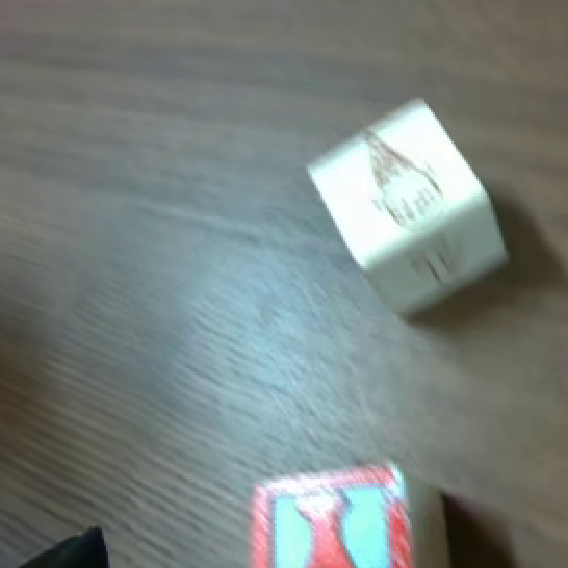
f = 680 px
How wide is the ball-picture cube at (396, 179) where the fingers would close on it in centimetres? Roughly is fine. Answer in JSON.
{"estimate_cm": 3}
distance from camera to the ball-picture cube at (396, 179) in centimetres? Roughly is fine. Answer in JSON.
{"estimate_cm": 14}
